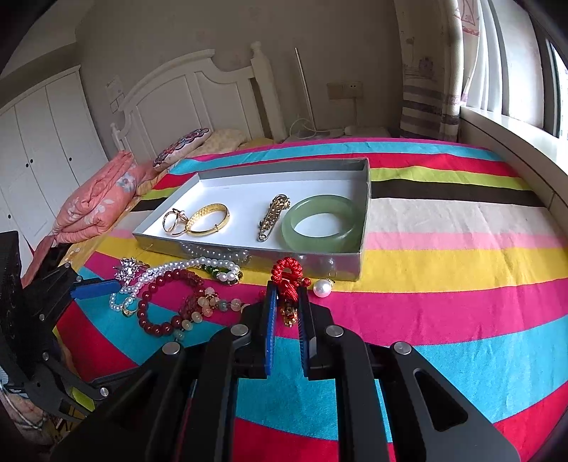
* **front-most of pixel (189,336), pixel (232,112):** pixel (189,336)
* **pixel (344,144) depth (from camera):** 15.9in
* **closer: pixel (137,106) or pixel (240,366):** pixel (240,366)
